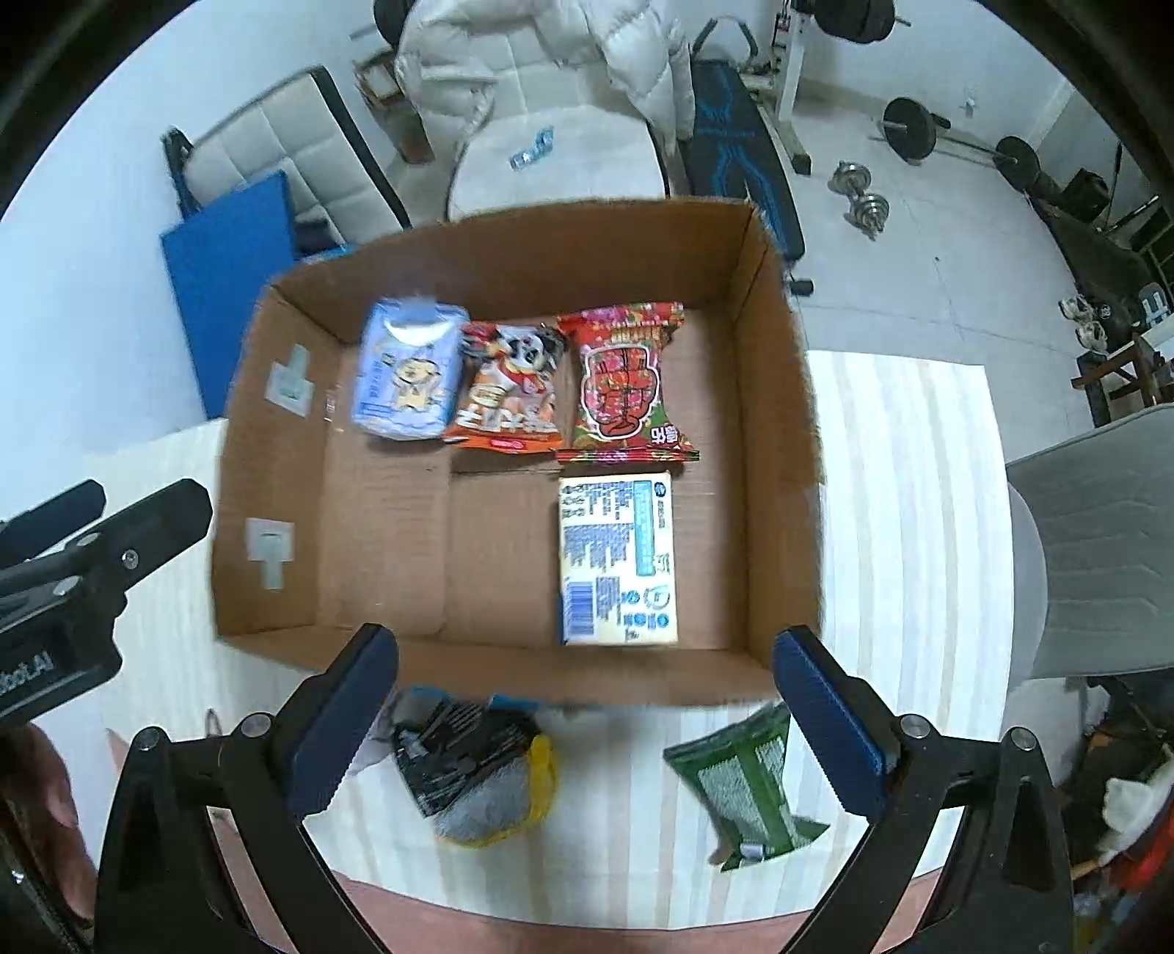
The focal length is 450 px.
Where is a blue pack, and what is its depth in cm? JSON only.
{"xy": [408, 379], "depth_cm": 28.5}
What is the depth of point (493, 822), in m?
0.249
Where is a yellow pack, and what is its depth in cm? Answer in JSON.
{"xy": [617, 558], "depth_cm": 23.4}
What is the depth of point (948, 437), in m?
0.270
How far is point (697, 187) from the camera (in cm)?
97.2
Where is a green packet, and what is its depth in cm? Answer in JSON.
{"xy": [745, 786], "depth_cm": 22.3}
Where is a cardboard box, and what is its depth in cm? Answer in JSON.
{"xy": [778, 412], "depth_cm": 21.3}
